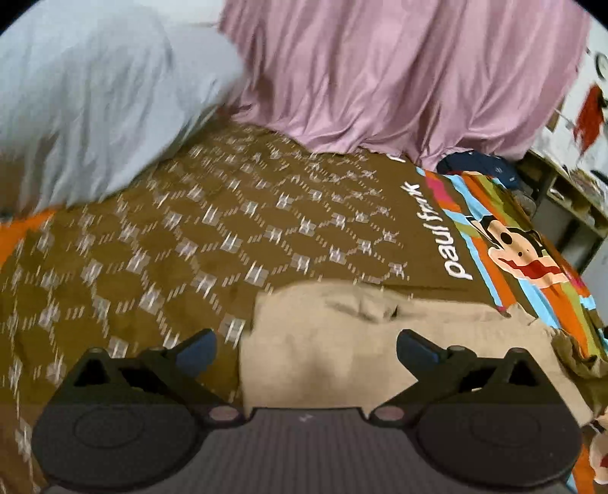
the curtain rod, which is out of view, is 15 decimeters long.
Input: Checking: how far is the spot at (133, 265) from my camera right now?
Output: 32.2 centimeters.
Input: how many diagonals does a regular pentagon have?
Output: a regular pentagon has five diagonals.
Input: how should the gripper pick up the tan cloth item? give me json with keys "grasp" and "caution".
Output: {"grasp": "pinch a raised fold of the fabric and lift slowly", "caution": "avoid catching the cover underneath"}
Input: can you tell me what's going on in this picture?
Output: a black two-fingered gripper is over a bed with a brown patterned cover, with a tan piece of clothing lying in front of it and a pink curtain behind.
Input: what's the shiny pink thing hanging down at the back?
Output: it's a curtain.
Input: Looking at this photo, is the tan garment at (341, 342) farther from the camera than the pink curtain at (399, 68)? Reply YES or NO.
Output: NO.
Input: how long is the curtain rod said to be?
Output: the curtain rod is said to be 15 decimeters long.
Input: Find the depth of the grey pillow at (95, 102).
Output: 31.5 centimeters.
